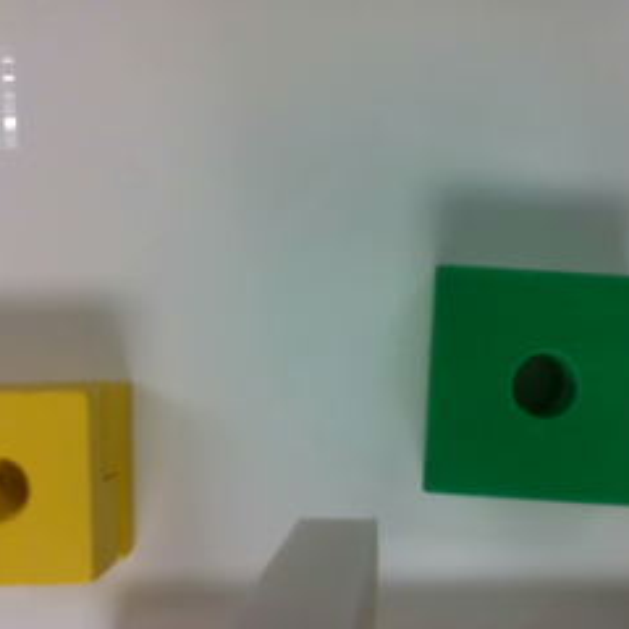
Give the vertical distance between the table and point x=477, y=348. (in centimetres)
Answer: 2.9
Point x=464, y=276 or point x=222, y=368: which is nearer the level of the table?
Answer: point x=222, y=368
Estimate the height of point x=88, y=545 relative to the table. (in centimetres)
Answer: 2.8
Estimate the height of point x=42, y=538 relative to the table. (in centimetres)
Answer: 2.9
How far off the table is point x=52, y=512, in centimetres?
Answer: 2.8
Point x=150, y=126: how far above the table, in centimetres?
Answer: 0.0
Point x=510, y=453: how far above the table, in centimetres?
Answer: 2.9
